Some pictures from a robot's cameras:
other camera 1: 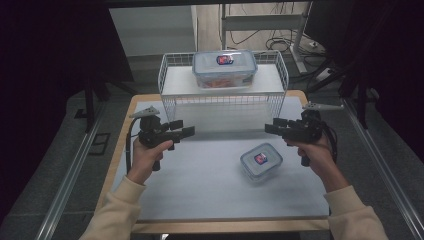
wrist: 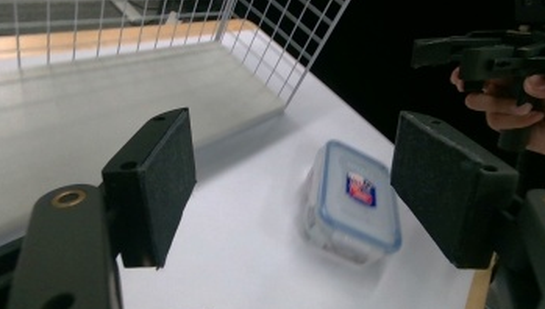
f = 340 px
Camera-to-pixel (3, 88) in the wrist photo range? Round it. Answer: 30 cm
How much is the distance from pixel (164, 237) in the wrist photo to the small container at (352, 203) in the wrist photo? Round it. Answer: 27 cm
